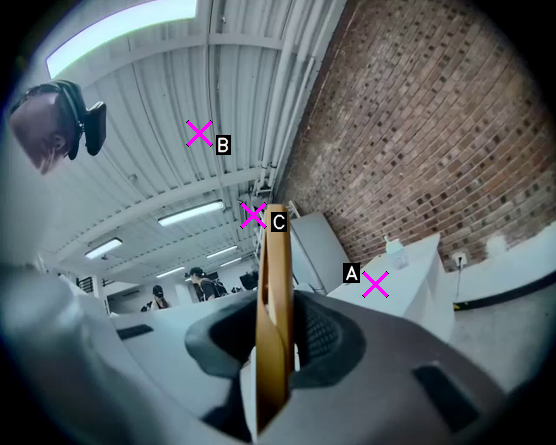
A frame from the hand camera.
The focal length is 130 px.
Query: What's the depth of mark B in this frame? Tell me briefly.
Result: It's about 1.37 m away.
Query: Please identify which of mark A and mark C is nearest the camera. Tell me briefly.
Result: Mark A is nearer.
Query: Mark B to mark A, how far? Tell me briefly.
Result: About 2.35 m.
